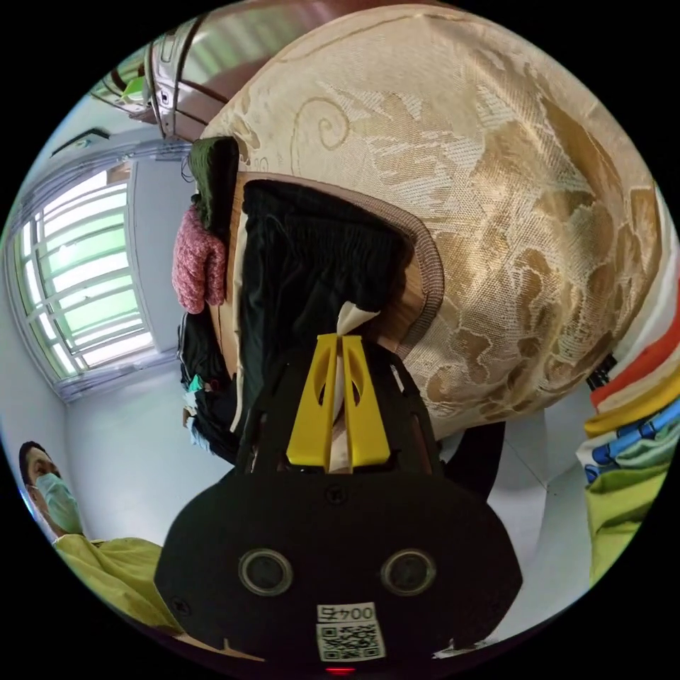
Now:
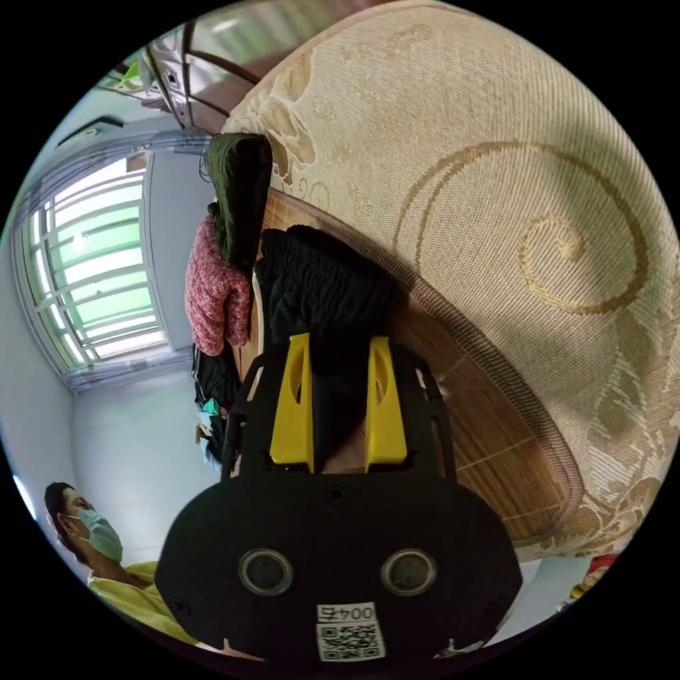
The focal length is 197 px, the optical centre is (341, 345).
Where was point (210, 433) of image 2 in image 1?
[195, 411]
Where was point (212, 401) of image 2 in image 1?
[196, 377]
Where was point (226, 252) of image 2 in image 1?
[207, 223]
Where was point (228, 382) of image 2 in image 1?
[210, 357]
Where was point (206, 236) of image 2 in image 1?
[190, 218]
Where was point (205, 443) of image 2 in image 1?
[191, 421]
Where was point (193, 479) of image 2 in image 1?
[186, 477]
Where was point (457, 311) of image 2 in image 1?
[314, 184]
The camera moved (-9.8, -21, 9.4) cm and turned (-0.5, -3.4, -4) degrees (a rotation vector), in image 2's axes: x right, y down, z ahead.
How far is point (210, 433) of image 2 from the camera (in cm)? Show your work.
Same point in image 1: (195, 411)
Lens distortion: too large to triangulate
Depth by eye: about 107.4 cm
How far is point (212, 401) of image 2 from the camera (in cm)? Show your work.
Same point in image 1: (196, 377)
Lens distortion: too large to triangulate
Depth by eye: about 105.6 cm
